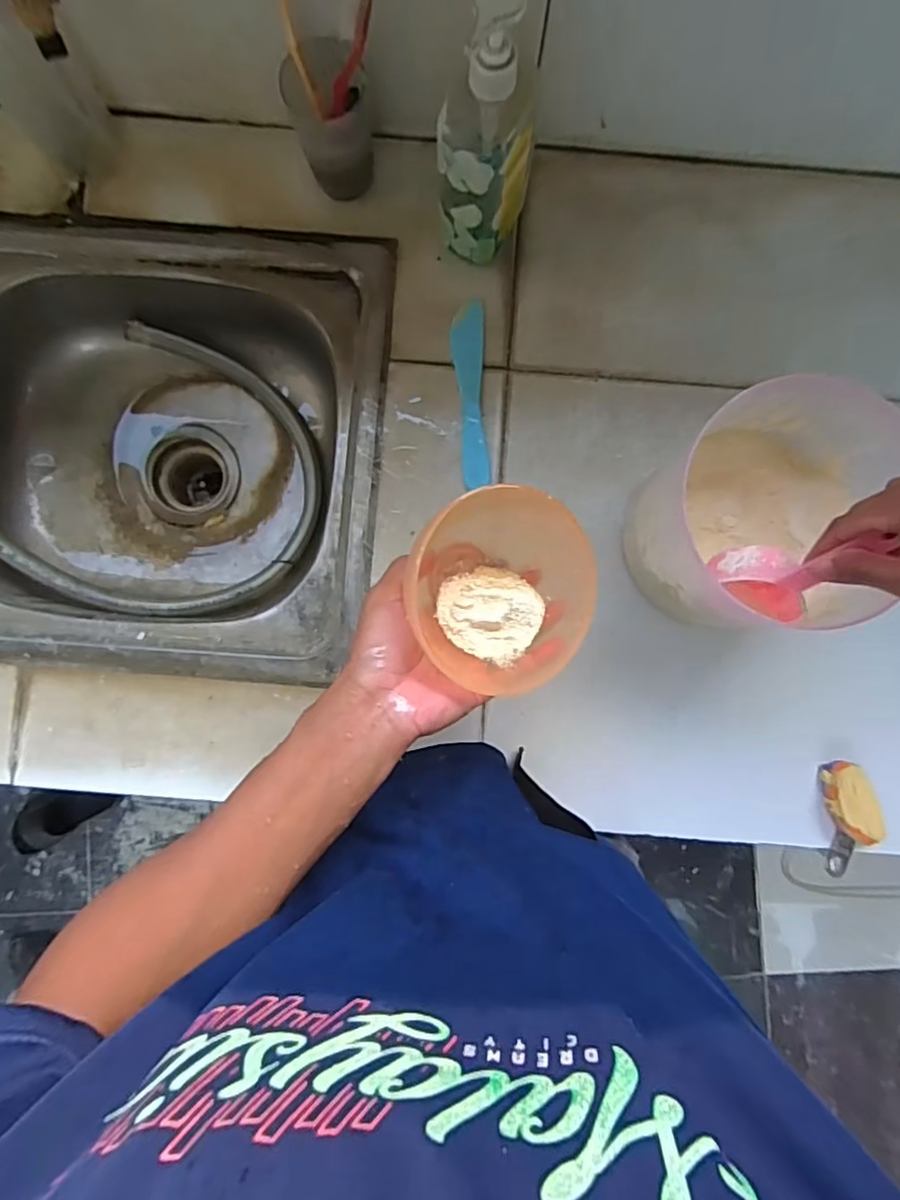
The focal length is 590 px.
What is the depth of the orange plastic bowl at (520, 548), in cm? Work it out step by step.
Opposite edges: (500, 483), (500, 698)
Physical size ≈ 13.4 cm
Size in the image = 698 − 483 = 215 px
Distance from the camera = focal length × physical size ÷ size in the image = 590 × 13.4 ÷ 215 = 36.8 cm
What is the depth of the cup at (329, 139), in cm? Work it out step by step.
Opposite edges: (305, 39), (363, 195)
Physical size ≈ 13.7 cm
Size in the image = √((363 − 305)² + (195 − 39)²) = 166 px
Distance from the camera = focal length × physical size ÷ size in the image = 590 × 13.7 ÷ 166 = 48.7 cm
